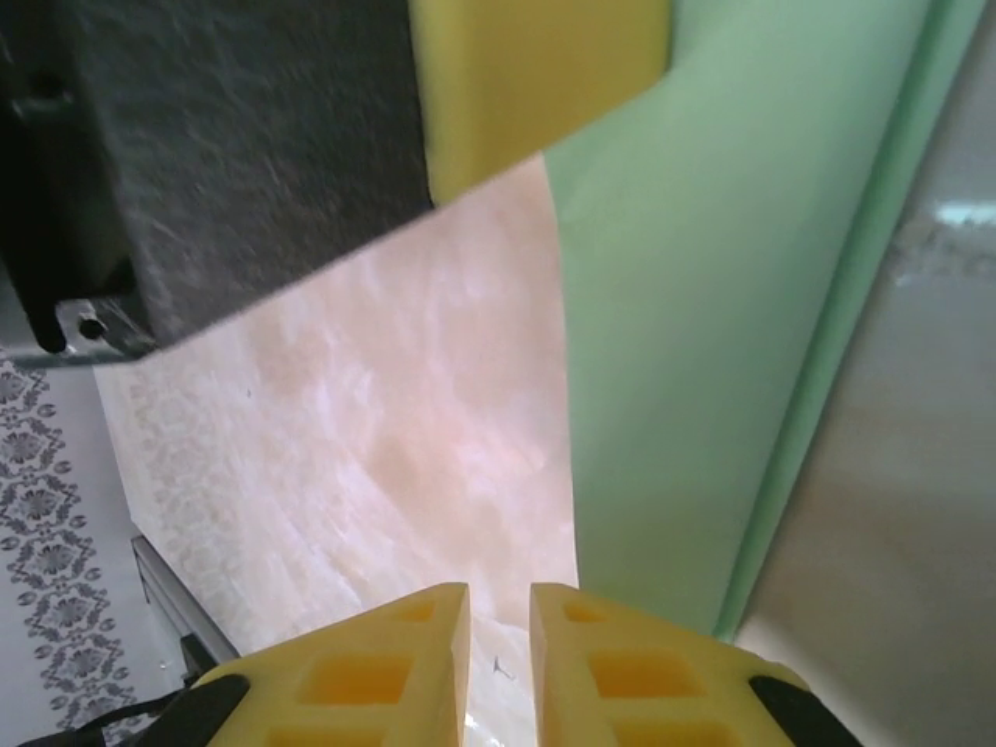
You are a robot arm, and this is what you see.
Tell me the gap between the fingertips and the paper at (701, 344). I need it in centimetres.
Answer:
Approximately 5.0 centimetres.
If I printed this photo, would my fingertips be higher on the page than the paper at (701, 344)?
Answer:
No.
